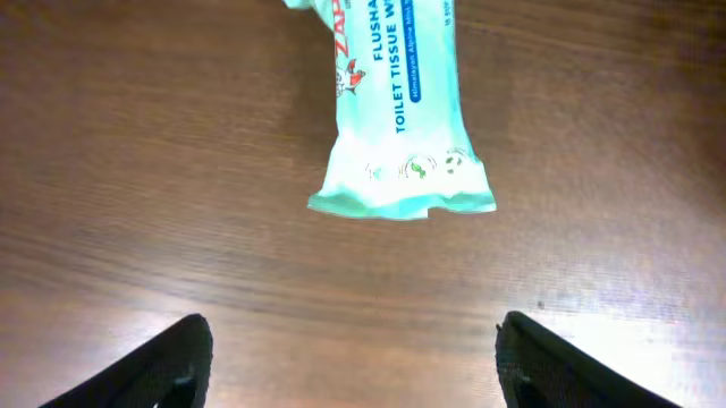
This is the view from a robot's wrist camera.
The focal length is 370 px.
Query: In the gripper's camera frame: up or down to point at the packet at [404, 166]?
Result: up
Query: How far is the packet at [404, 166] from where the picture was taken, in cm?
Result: ~14.5 centimeters
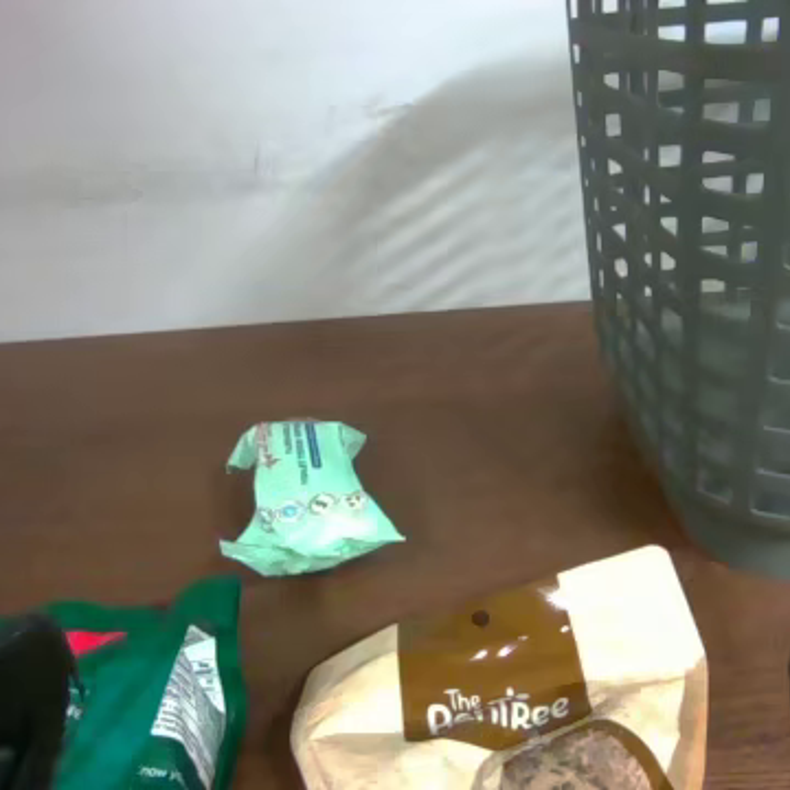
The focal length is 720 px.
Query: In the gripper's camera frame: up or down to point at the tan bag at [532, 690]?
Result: down
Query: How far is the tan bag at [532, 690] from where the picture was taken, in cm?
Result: ~25.7 centimeters
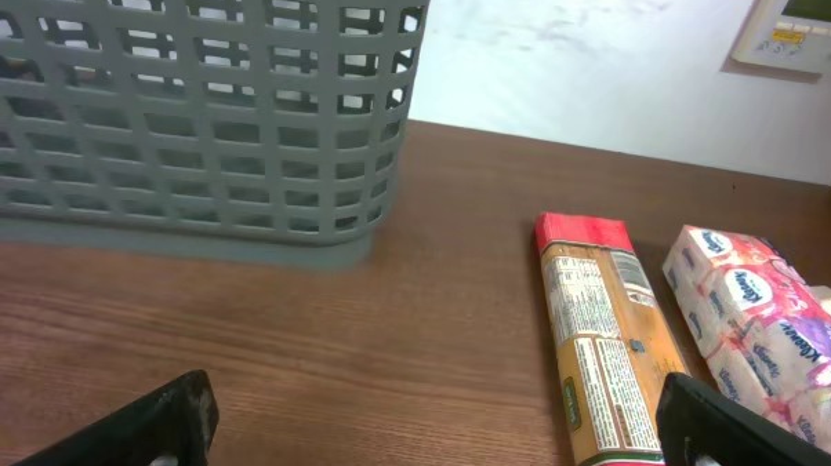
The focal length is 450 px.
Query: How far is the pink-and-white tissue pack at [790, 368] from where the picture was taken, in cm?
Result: ~26.2 centimeters
